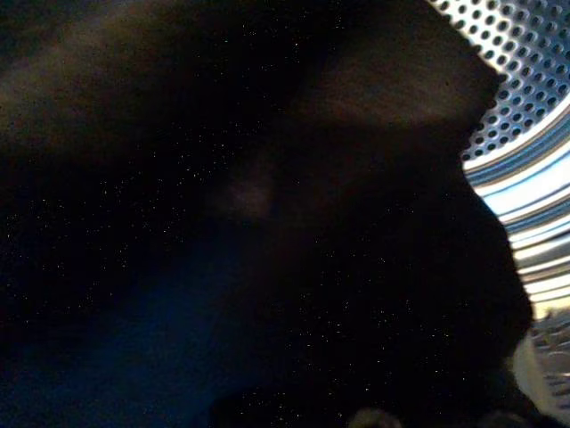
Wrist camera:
Comparing pixel (500, 226) and pixel (560, 314), the more distant object is pixel (560, 314).
Going straight from pixel (560, 314) to pixel (23, 140) covers 430 mm.
Pixel (543, 45) is at a depth of 341 mm.
